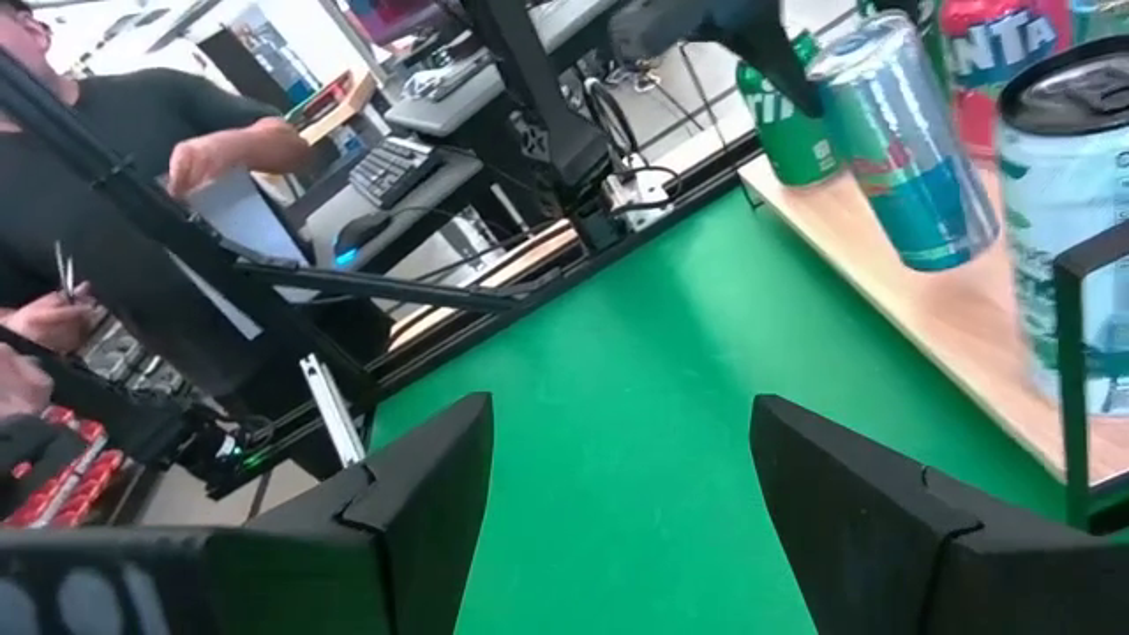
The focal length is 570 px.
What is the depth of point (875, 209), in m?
0.319
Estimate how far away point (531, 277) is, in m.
0.714
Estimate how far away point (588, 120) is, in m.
0.592
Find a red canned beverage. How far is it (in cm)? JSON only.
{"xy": [1001, 34], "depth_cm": 33.5}
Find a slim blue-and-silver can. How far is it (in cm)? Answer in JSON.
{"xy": [891, 133], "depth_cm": 28.4}
